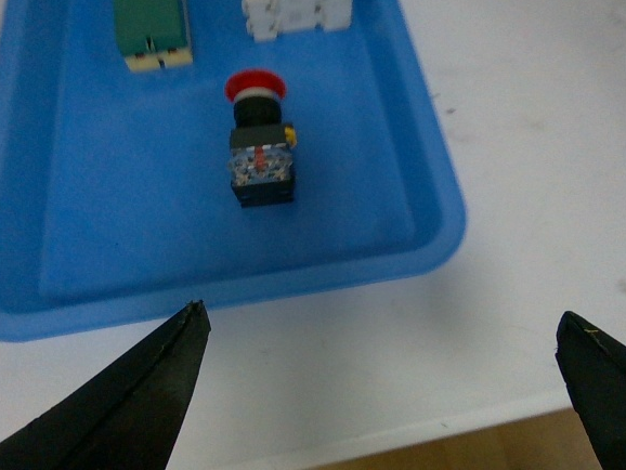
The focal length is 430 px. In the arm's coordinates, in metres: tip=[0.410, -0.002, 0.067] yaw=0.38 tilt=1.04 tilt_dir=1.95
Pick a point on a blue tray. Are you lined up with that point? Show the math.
Blue tray: pixel (55, 222)
Going straight down, the gripper lands at: (345, 394)
Error right in the image: about -0.186 m
Error up in the image: about 0.098 m
Image right, in the arm's axes = (cos(yaw), sin(yaw)) = (cos(0.38), sin(0.38)) = (0.929, 0.371)
Image up, in the arm's axes = (-sin(yaw), cos(yaw)) = (-0.371, 0.929)
Move = error right * image right + error up * image up = -0.186 * (0.929, 0.371) + 0.098 * (-0.371, 0.929) = (-0.209, 0.022) m
Target = tip + move = (0.410, -0.002) + (-0.209, 0.022) = (0.201, 0.020) m
Distance to move = sqrt((-0.209)^2 + 0.022^2) = 0.210 m
Lined up (within 0.02 m)? 0.210 >= 0.02, so no
